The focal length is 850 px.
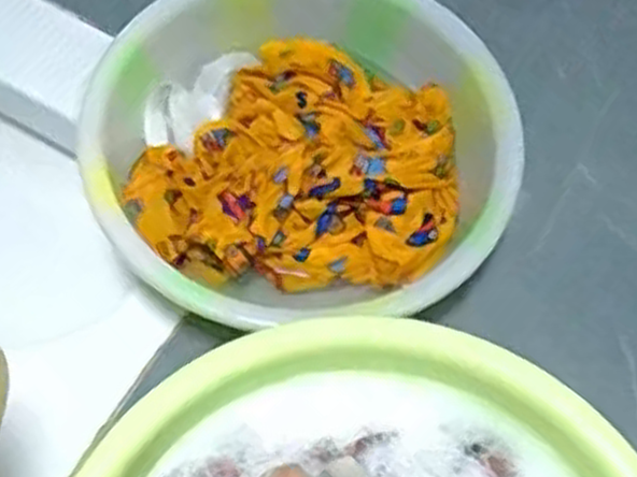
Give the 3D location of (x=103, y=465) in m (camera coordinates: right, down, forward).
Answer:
(-0.134, 0.142, 0.527)

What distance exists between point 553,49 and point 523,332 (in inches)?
13.53

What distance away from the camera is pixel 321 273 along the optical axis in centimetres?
73.6

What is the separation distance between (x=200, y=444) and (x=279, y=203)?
0.705 feet

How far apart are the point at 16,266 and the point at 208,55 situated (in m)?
0.47

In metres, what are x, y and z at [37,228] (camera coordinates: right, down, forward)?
(-0.365, -0.013, 1.096)

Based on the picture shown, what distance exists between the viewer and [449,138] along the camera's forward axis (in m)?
0.75

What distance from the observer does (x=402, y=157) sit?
2.399 ft

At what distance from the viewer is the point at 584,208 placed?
849 millimetres

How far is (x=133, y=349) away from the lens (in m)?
0.75

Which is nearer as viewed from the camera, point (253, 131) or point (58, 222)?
point (253, 131)

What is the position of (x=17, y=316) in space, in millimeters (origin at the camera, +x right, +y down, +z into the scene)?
(-399, 103, 1119)

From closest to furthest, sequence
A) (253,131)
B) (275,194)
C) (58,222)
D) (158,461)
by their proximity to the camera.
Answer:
(158,461) < (275,194) < (253,131) < (58,222)

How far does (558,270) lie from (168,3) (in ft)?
1.42

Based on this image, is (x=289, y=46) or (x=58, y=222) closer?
(x=289, y=46)

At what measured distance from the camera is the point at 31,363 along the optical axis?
28.76 inches

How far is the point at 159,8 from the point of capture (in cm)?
74.8

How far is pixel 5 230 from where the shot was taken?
3.557 ft

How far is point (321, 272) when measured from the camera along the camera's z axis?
0.73m

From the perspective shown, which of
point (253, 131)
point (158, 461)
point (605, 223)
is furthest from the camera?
point (605, 223)

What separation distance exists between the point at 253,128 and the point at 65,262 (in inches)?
18.53

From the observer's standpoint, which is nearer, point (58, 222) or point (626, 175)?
point (626, 175)

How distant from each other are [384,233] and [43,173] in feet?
1.78
